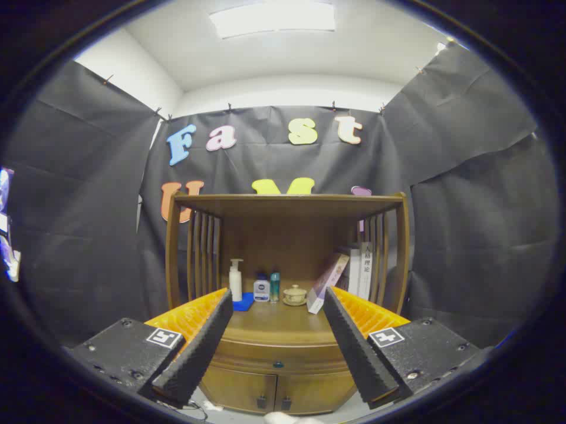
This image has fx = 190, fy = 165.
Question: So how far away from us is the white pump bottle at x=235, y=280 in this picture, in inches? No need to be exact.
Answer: About 24 in.

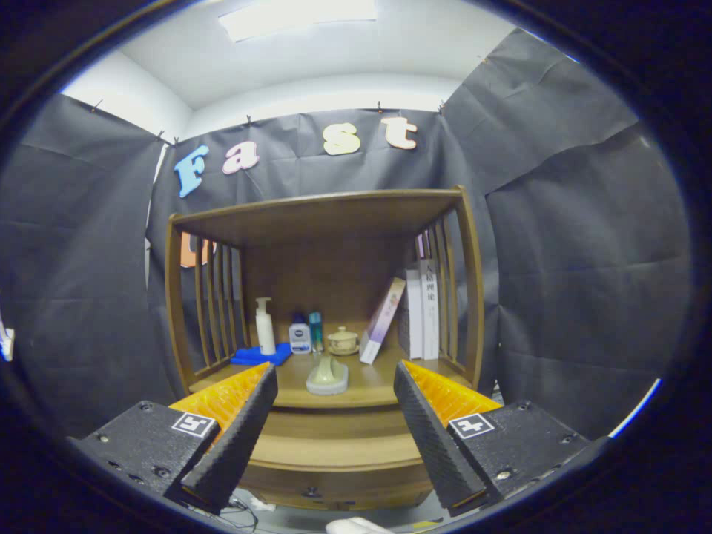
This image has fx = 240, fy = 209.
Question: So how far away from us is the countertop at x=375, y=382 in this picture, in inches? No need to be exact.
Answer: About 16 in.

